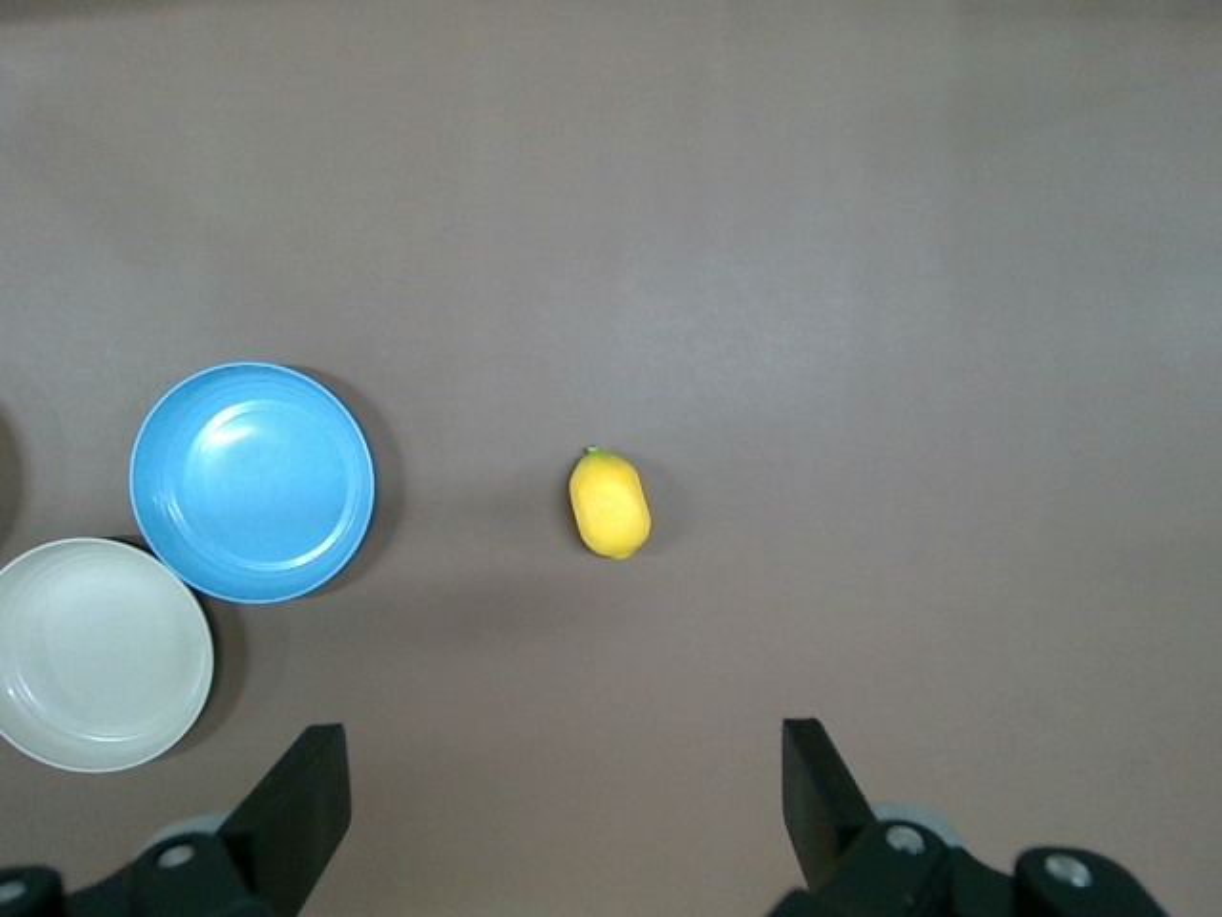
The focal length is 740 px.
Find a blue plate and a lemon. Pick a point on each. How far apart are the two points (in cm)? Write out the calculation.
Blue plate: at (252, 467), depth ≈ 61.7 cm
Lemon: at (604, 486), depth ≈ 57.2 cm
Difference across the image ≈ 29.6 cm
Depth difference = 61.7 - 57.2 = 4.5 cm
Distance = √(difference across the image² + depth difference²) = √(29.6² + 4.5²) = 29.9 cm
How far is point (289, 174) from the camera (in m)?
0.607
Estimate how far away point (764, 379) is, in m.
0.625
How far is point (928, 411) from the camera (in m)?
0.629
